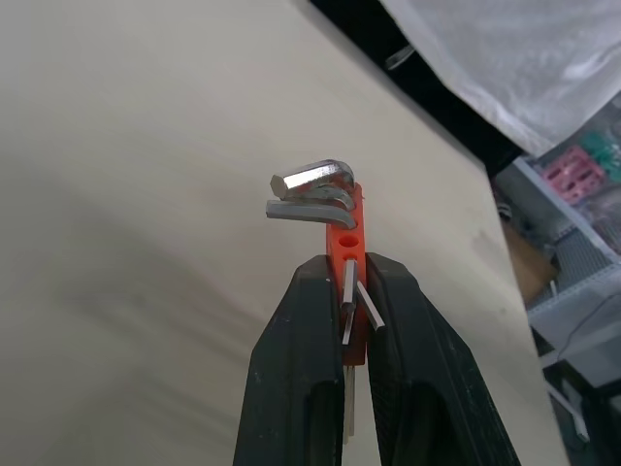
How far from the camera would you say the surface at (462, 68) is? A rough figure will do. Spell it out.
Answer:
Fifty-two centimetres.
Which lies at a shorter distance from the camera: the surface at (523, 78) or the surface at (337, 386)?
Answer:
The surface at (337, 386).
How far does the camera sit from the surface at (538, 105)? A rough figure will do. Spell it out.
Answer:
Fifty-four centimetres.
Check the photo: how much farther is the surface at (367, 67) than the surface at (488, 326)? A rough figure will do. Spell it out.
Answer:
Twenty-seven centimetres.
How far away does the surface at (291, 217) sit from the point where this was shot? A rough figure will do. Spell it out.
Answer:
Nine centimetres.
